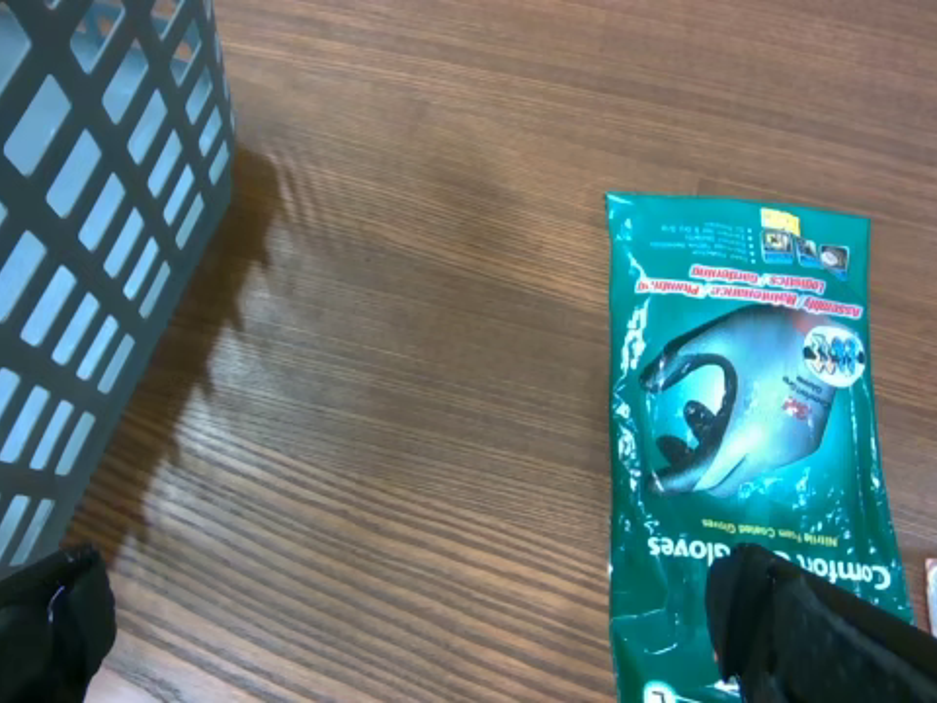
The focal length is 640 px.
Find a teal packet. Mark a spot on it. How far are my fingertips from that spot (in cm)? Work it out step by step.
Where the fingertips would meet: at (413, 578), depth ≈ 9.5 cm
Teal packet: at (744, 420), depth ≈ 29.8 cm
Ahead = object depth - fingertip depth = 29.8 - 9.5 = 20.3 cm
Right of the fingertips ≈ 15.5 cm
Down from the fingertips ≈ -0.2 cm
Distance = sqrt(ahead^2 + right^2 + down^2) = sqrt(20.3^2 + 15.5^2 + (-0.2)^2) = 25.5 cm
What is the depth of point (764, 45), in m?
0.396
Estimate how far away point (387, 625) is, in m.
0.283
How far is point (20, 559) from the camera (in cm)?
24.5
